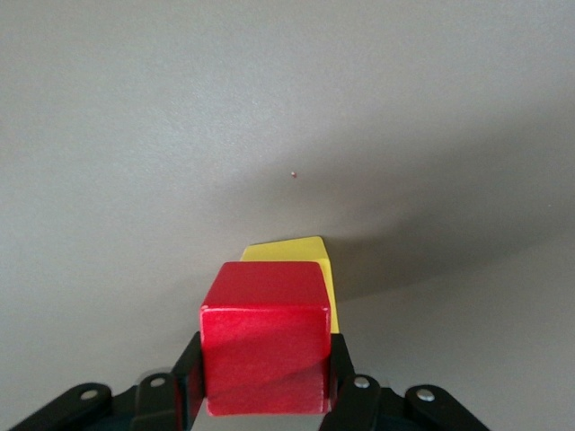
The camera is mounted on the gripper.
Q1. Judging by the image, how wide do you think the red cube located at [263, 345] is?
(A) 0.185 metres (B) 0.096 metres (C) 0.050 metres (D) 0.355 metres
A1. C

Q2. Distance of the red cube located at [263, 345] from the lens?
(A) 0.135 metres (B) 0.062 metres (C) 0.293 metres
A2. A

